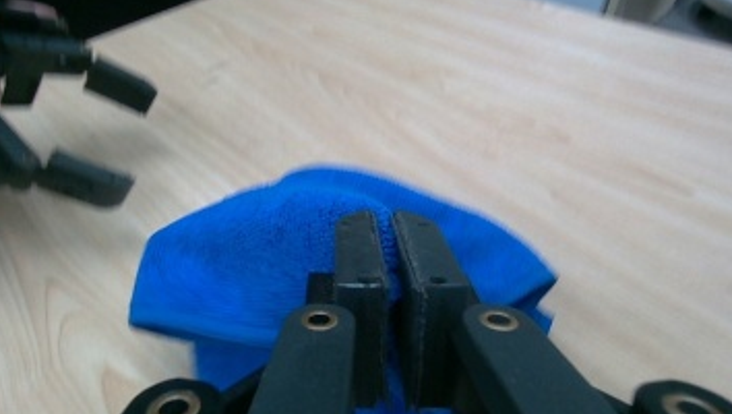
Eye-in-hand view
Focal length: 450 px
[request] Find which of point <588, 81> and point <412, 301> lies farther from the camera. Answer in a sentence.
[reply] In terms of distance to the camera, between point <588, 81> and point <412, 301> the larger belongs to point <588, 81>.
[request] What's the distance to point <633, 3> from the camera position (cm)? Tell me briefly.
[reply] The depth of point <633, 3> is 142.8cm.
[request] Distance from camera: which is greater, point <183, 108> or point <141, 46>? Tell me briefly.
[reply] For point <183, 108> versus point <141, 46>, the deeper object is point <141, 46>.
